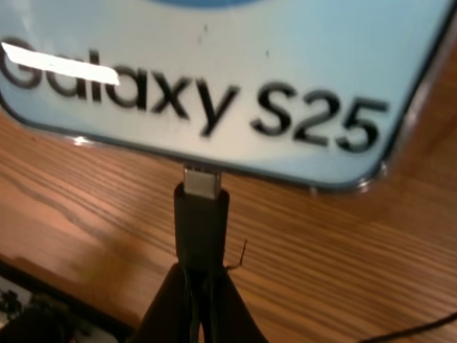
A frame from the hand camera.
need to line up on the phone, how much each way

8 millimetres to the right, 61 millimetres up

